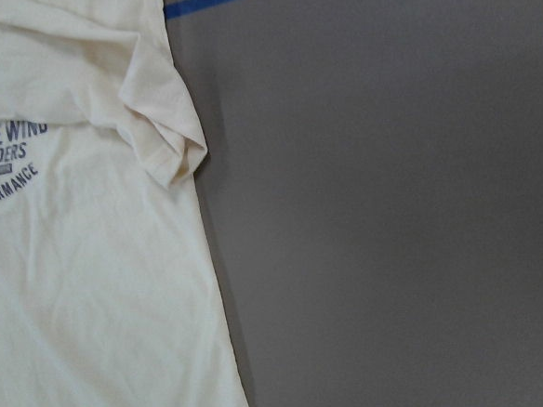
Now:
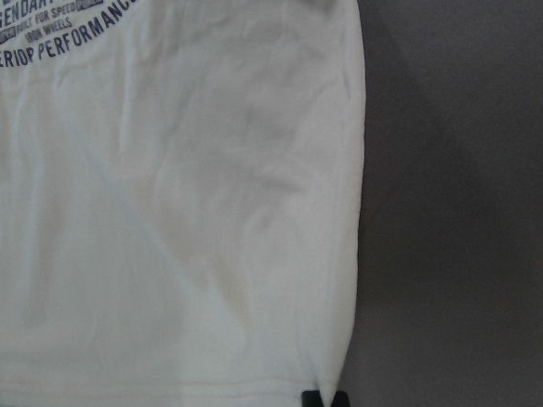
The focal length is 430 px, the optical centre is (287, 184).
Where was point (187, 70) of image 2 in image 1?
[76, 229]
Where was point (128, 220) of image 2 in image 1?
[34, 339]
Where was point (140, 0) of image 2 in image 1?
[39, 174]
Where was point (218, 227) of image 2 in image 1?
[100, 349]
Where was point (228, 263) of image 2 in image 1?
[108, 376]
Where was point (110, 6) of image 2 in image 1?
[17, 175]
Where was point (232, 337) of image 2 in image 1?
out of view
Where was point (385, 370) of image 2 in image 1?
out of view
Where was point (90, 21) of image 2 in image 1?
[3, 185]
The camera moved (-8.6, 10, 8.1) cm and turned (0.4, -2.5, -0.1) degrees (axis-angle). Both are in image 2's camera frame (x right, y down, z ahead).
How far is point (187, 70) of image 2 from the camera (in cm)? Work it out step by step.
Match in image 1: (76, 229)
Lens distortion: small
With the camera's turn undone = (76, 229) rotated by (-0.4, 2.5, 0.1) degrees = (99, 231)
Shift in y = 231 - 70 = 161 px
Pixels from centre = 231 - 184 = 47 px
Depth = (focal length * move down - pixels from centre * move ahead) / shift = (430 * 10 - 47 * 8.1) / 161 = (4300 - 380.7) / 161 = 3919.3 / 161 = 24.3 cm
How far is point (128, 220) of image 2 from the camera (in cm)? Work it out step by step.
Match in image 1: (34, 339)
Lens distortion: small
With the camera's turn undone = (34, 339) rotated by (-0.4, 2.5, 0.1) degrees = (58, 338)
Shift in y = 338 - 220 = 118 px
Pixels from centre = 338 - 184 = 154 px
Depth = (focal length * move down - pixels from centre * move ahead) / shift = (430 * 10 - 154 * 8.1) / 118 = (4300 - 1247.4) / 118 = 3052.6 / 118 = 25.9 cm
